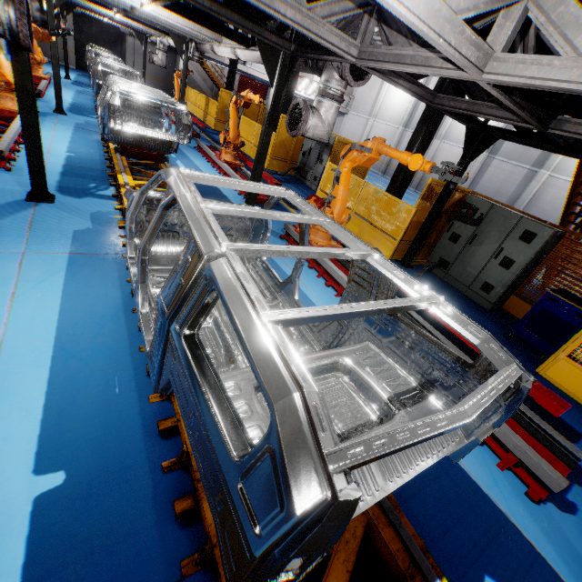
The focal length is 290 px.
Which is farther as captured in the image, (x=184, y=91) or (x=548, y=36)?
(x=184, y=91)

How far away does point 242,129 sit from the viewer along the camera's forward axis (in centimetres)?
1513

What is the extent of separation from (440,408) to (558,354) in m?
4.72

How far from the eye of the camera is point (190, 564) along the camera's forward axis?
1.88 m

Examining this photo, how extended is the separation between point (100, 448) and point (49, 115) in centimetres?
1197

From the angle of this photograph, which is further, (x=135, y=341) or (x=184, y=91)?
(x=184, y=91)

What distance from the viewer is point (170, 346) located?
168cm

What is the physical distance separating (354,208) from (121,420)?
817 cm

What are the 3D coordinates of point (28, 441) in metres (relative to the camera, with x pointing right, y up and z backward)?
(-1.95, -1.12, -2.17)

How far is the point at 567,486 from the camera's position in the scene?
340cm

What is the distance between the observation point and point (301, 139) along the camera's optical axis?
520 inches

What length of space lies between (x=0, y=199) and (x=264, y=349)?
6022mm

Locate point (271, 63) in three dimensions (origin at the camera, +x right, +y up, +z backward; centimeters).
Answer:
(-37, 431, -551)

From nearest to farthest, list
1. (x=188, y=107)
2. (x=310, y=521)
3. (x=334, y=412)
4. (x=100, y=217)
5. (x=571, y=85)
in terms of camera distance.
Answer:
1. (x=310, y=521)
2. (x=334, y=412)
3. (x=571, y=85)
4. (x=100, y=217)
5. (x=188, y=107)

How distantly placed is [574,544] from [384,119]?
102 feet

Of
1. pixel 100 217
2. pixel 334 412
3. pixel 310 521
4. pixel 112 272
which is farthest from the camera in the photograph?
pixel 100 217

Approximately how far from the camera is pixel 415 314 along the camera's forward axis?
4973mm

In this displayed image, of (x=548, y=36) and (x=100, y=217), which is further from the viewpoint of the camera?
(x=100, y=217)

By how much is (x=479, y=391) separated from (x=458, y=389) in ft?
2.66

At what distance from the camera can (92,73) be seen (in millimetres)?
11648

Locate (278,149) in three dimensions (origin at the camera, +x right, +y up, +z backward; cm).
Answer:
(-55, 631, -1298)

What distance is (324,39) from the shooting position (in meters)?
3.82

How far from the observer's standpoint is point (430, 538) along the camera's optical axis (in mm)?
2473
